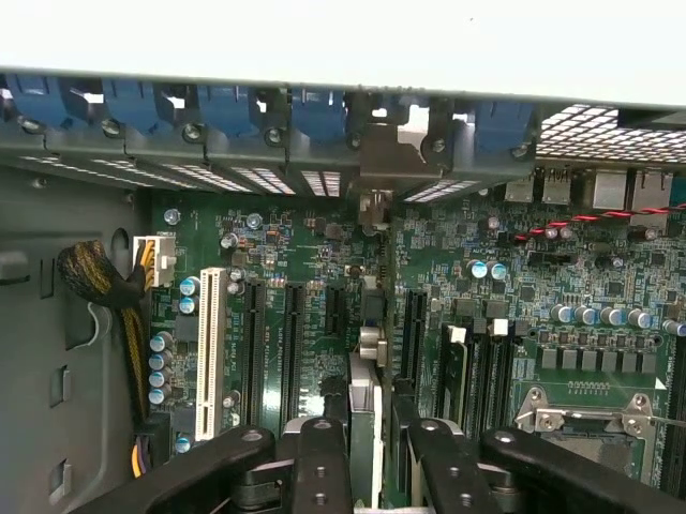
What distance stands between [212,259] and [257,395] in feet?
0.242

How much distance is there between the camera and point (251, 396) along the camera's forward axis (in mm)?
217

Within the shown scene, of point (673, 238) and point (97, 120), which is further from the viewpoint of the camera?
point (673, 238)

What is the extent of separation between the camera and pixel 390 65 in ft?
0.209

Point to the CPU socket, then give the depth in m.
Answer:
(584, 411), 0.216 m

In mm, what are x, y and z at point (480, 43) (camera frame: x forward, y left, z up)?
(63, -21, 33)

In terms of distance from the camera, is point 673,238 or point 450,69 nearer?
point 450,69

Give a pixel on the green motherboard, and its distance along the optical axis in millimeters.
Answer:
(472,246), 215 millimeters

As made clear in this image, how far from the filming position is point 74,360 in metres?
0.167

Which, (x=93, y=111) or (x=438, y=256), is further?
(x=438, y=256)

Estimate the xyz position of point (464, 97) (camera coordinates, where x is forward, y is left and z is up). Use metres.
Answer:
(0.066, -0.019, 0.026)

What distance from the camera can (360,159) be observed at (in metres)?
0.106

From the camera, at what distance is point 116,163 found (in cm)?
12.4

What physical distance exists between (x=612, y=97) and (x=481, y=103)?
3.1cm

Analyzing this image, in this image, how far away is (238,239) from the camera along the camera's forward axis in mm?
214

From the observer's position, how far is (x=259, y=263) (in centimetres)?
21.4

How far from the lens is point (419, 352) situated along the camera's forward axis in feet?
0.697

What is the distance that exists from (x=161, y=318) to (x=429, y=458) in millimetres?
169

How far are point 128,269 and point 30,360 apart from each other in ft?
0.220

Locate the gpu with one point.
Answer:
(370, 402)
